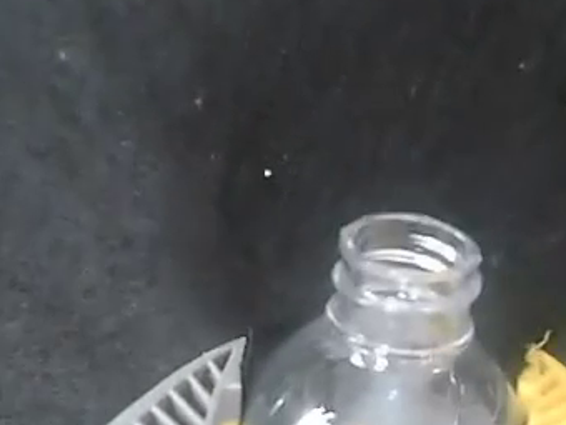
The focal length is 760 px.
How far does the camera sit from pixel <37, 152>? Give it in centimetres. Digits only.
12.3
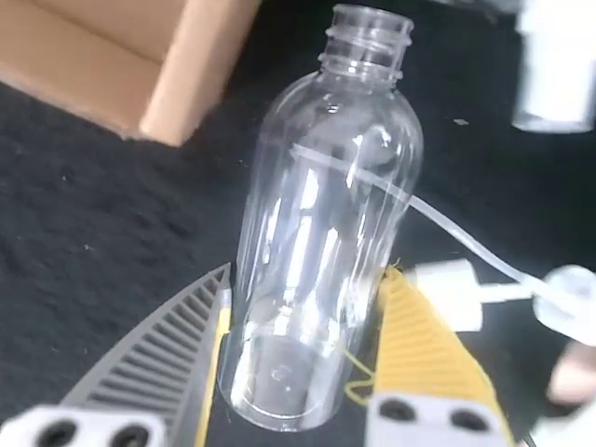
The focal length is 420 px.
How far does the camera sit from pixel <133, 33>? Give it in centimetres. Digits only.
13.4
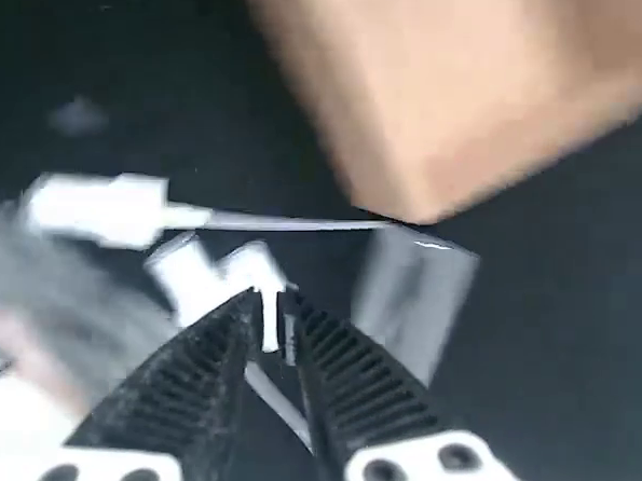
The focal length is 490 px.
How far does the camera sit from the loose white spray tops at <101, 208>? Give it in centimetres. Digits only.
18.7
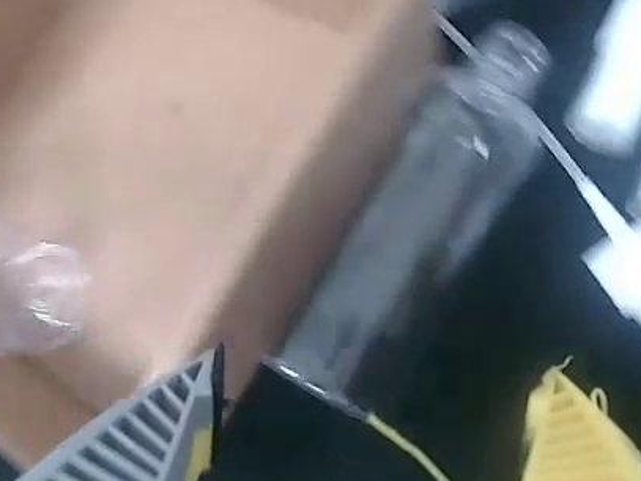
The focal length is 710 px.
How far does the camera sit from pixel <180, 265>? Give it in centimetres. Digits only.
24.0
